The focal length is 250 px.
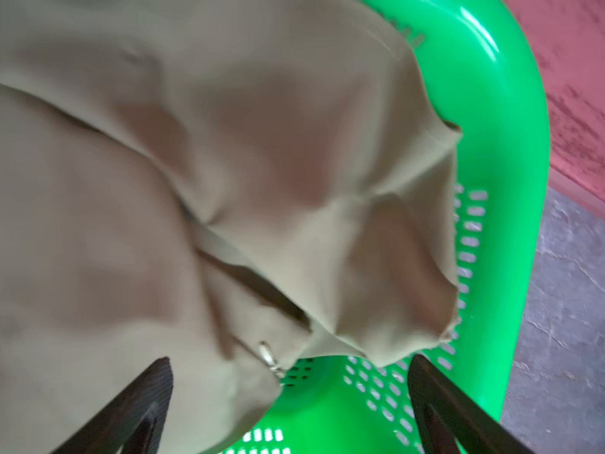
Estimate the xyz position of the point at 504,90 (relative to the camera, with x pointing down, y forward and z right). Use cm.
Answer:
(-5.6, 11.8, 8.9)

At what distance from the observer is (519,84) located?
4.56 inches

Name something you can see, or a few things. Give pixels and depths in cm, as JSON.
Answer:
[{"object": "crumpled olive skirt", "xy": [126, 197], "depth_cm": 10.8}, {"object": "green basket", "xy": [498, 177], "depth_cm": 12.7}]

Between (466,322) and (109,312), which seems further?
(466,322)

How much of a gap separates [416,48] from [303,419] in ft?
0.71

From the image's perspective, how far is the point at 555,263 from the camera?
268 mm

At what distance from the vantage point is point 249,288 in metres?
0.15

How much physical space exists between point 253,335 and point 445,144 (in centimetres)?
13.5

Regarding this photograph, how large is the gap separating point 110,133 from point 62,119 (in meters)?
0.02

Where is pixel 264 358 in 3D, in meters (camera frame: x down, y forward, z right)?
(0.071, 0.147, -0.023)

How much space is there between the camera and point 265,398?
14.5 cm

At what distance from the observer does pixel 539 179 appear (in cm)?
12.1

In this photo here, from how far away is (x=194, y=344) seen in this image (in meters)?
0.12

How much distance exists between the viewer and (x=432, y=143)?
0.12m

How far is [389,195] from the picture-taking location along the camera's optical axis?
5.37 inches

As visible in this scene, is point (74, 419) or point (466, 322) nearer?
point (74, 419)

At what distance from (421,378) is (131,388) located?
0.302 feet
